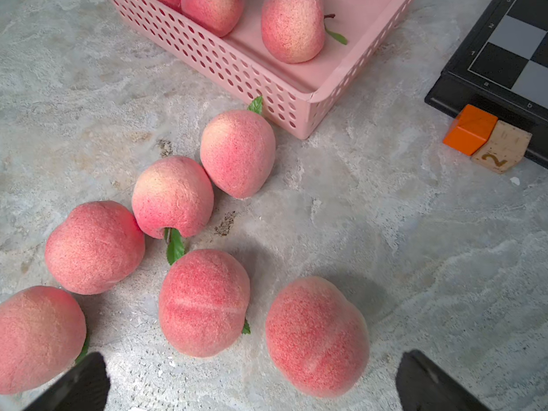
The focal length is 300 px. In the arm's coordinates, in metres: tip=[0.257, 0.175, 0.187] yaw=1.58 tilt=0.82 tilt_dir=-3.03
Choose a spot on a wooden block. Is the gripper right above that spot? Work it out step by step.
Wooden block: at (500, 153)
Where the gripper would land: (264, 338)
Offset right in the image ~ 0.215 m
Offset up in the image ~ 0.148 m
Image right, in the arm's axes = (cos(yaw), sin(yaw)) = (cos(1.58), sin(1.58)) = (-0.009, 1.000)
Image up, in the arm's axes = (-sin(yaw), cos(yaw)) = (-1.000, -0.009)
Move = offset right * image right + offset up * image up = 0.215 * (-0.009, 1.000) + 0.148 * (-1.000, -0.009) = (-0.150, 0.214) m
Target = tip + move = (0.257, 0.175) + (-0.150, 0.214) = (0.107, 0.389) m
Length of the move = sqrt((-0.150)**2 + 0.214**2) = 0.261 m
Lined up (within 0.02 m)? 0.261 >= 0.02, so no
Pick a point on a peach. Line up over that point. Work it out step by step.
Peach: at (317, 336)
Where the gripper would land: (264, 338)
Offset right in the image ~ 0.036 m
Offset up in the image ~ 0.003 m
Image right, in the arm's axes = (cos(yaw), sin(yaw)) = (cos(1.58), sin(1.58)) = (-0.009, 1.000)
Image up, in the arm's axes = (-sin(yaw), cos(yaw)) = (-1.000, -0.009)
Move = offset right * image right + offset up * image up = 0.036 * (-0.009, 1.000) + 0.003 * (-1.000, -0.009) = (-0.003, 0.036) m
Target = tip + move = (0.257, 0.175) + (-0.003, 0.036) = (0.254, 0.211) m
Length of the move = sqrt((-0.003)**2 + 0.036**2) = 0.036 m
Already lined up (within 0.02 m)? 0.036 >= 0.02, so no
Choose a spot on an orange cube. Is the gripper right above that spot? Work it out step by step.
Orange cube: at (470, 129)
Where the gripper would land: (264, 338)
Offset right in the image ~ 0.194 m
Offset up in the image ~ 0.170 m
Image right, in the arm's axes = (cos(yaw), sin(yaw)) = (cos(1.58), sin(1.58)) = (-0.009, 1.000)
Image up, in the arm's axes = (-sin(yaw), cos(yaw)) = (-1.000, -0.009)
Move = offset right * image right + offset up * image up = 0.194 * (-0.009, 1.000) + 0.170 * (-1.000, -0.009) = (-0.172, 0.192) m
Target = tip + move = (0.257, 0.175) + (-0.172, 0.192) = (0.085, 0.367) m
Length of the move = sqrt((-0.172)**2 + 0.192**2) = 0.258 m
Lined up (within 0.02 m)? 0.258 >= 0.02, so no
